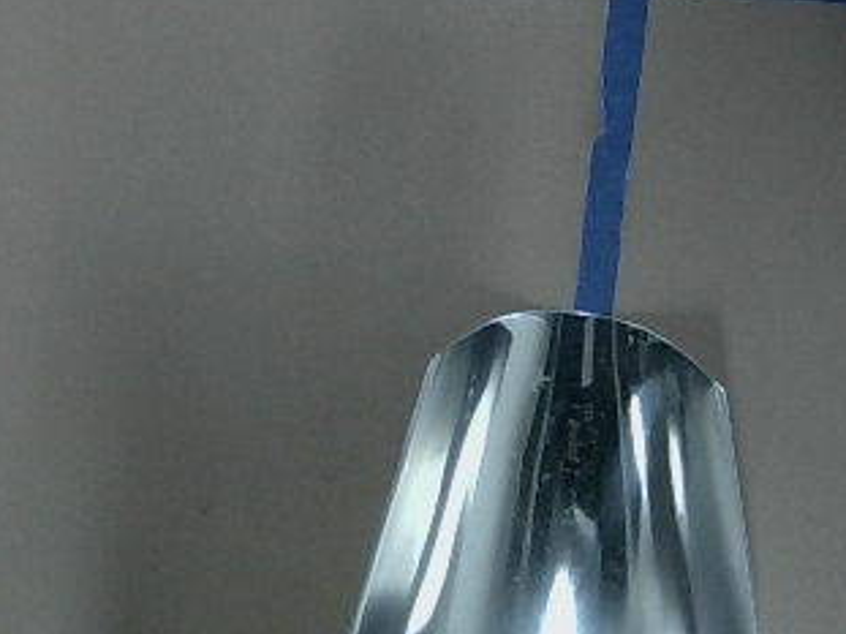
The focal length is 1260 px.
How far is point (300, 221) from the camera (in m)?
0.326
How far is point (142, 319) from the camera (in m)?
0.328
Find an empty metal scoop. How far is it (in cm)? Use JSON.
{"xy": [545, 632], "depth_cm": 28.7}
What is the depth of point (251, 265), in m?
0.326
